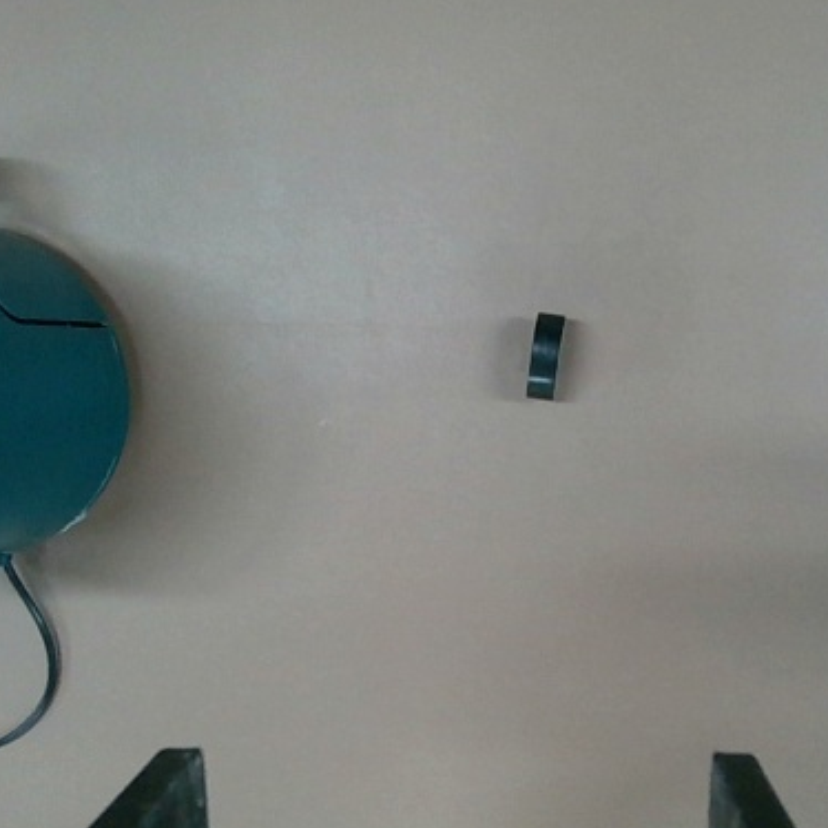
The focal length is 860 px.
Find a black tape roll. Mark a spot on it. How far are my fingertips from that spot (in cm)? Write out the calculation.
Where the fingertips would meet: at (457, 807), depth ~ 16.4 cm
Black tape roll: at (552, 324), depth ~ 55.7 cm
Ahead = object depth - fingertip depth = 55.7 - 16.4 = 39.3 cm
Right of the fingertips ~ 3.7 cm
Down from the fingertips ~ -16.5 cm
Straight-line distance = sqrt(ahead**2 + right**2 + down**2) = sqrt(39.3**2 + 3.7**2 + (-16.5)**2) = 42.8 cm
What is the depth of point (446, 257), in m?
0.585
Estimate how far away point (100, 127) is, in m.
0.580
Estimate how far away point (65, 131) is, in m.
0.582
